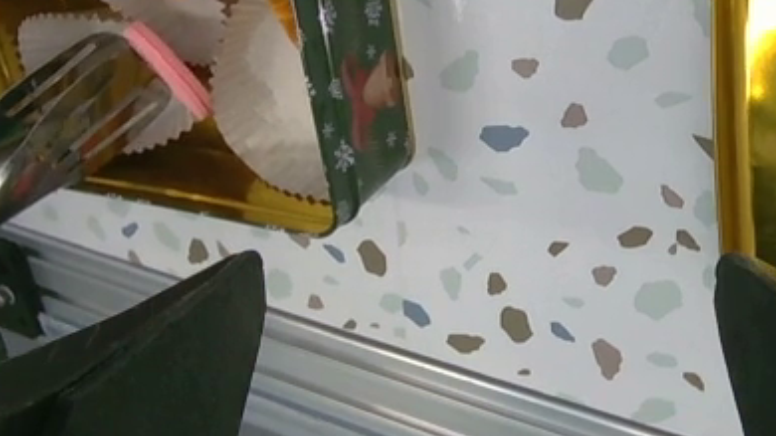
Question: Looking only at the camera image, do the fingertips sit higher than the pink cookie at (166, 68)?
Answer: No.

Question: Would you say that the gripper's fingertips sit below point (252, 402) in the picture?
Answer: No.

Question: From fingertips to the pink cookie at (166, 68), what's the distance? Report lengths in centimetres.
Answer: 20.5 cm.

